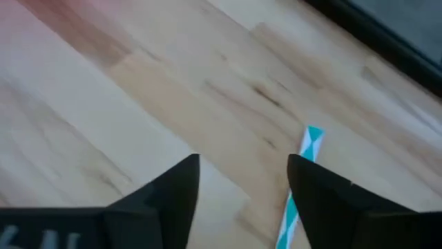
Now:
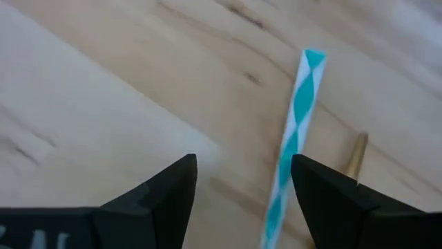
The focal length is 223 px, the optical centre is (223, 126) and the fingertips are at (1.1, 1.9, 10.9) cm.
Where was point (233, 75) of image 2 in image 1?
[256, 140]
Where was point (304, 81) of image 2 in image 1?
[306, 148]
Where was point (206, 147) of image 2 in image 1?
[235, 192]
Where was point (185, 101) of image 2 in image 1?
[221, 156]
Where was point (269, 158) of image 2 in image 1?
[279, 204]
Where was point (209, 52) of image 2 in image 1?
[240, 122]
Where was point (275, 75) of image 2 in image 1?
[286, 143]
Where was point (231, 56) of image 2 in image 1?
[255, 126]
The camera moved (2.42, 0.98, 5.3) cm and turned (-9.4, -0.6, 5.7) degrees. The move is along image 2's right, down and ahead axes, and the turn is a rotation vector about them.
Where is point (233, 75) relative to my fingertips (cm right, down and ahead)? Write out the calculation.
Match in image 1: (256, 140)
Lens distortion: small
Without the rotation = (256, 140) rotated by (9.4, 0.6, -5.7) degrees = (258, 100)
Shift in x = 258 - 233 = 25 px
Pixels from centre = 258 - 223 = 35 px
Depth = (focal length * move right - pixels from centre * move ahead) / shift = (223 * 2.42 - 35 * 5.3) / 25 = (539.66 - 185.5) / 25 = 354.16 / 25 = 14.2 cm
Right of the camera = (x - centre x) * depth / focal length = (233 - 223) * 14.2 / 223 = 0.6 cm
Down from the camera = (y - centre y) * depth / focal length = (75 - 126) * 14.2 / 223 = -3.2 cm
Offset = (right, down, depth) - fingertips = (0.6, -3.2, 14.2) - (1.1, 1.9, 10.9) = (-0.5, -5.1, 3.3) cm
Is that point where the fingertips would close? no
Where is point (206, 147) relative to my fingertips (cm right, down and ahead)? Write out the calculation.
Match in image 1: (235, 192)
Lens distortion: small
Without the rotation = (235, 192) rotated by (9.4, 0.6, -5.7) degrees = (241, 152)
Shift in x = 241 - 206 = 35 px
Pixels from centre = 241 - 223 = 18 px
Depth = (focal length * move right - pixels from centre * move ahead) / shift = (223 * 2.42 - 18 * 5.3) / 35 = (539.66 - 95.4) / 35 = 444.26 / 35 = 12.7 cm
Right of the camera = (x - centre x) * depth / focal length = (206 - 223) * 12.7 / 223 = -1.0 cm
Down from the camera = (y - centre y) * depth / focal length = (147 - 126) * 12.7 / 223 = 1.2 cm
Offset = (right, down, depth) - fingertips = (-1.0, 1.2, 12.7) - (1.1, 1.9, 10.9) = (-2.1, -0.7, 1.8) cm
Is that point where the fingertips would close? no
